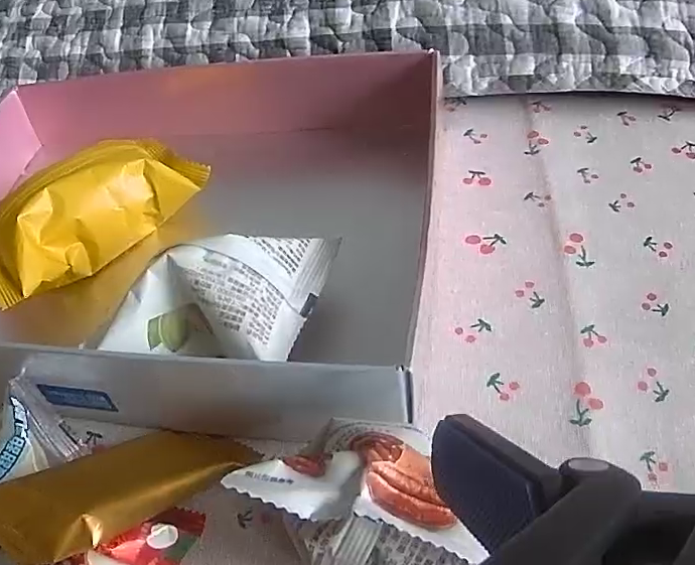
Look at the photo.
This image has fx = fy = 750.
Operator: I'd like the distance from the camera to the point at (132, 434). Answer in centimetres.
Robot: It's roughly 27.6 cm from the lens.
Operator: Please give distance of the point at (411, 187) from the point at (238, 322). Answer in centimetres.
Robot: I get 13.7 cm.
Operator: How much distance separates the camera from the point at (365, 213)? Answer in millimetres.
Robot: 350 mm or so.
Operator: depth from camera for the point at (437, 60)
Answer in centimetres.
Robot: Estimated at 35.4 cm.
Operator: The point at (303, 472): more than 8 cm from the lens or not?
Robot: yes
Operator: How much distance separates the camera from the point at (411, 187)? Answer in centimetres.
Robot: Looks like 35.9 cm.
